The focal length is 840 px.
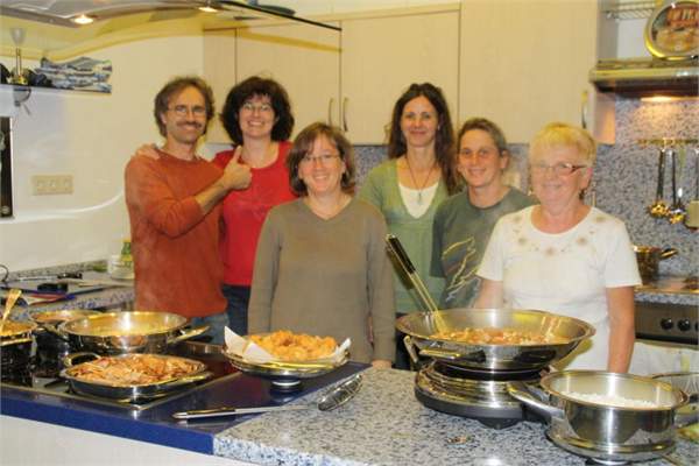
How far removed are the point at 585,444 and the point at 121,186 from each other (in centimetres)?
316

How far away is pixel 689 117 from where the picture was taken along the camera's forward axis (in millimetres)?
3859

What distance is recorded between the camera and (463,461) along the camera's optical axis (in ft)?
4.94

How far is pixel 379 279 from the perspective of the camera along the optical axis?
100 inches

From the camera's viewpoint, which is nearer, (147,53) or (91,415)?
(91,415)

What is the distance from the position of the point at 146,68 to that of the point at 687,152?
2646 millimetres

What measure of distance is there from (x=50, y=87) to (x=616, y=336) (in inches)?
101

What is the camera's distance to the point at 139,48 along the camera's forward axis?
4.20 m

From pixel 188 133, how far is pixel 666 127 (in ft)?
7.27

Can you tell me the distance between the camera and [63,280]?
11.9ft

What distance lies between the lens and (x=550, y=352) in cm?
166

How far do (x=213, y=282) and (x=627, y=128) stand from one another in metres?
2.11

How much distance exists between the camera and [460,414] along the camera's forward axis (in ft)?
5.49

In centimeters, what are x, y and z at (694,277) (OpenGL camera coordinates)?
(152, -20, -372)

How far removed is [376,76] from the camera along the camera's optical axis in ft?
13.2

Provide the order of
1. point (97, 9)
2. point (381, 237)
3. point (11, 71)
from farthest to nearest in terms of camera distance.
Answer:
point (11, 71), point (381, 237), point (97, 9)

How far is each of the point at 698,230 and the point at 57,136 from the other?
116 inches

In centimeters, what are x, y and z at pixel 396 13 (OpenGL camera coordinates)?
(22, 103, -394)

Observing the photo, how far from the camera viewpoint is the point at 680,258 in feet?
12.7

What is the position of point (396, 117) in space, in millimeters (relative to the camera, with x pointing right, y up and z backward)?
(179, 439, -3188)

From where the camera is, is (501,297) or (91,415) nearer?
(91,415)

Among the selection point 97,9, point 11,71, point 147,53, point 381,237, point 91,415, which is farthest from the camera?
point 147,53
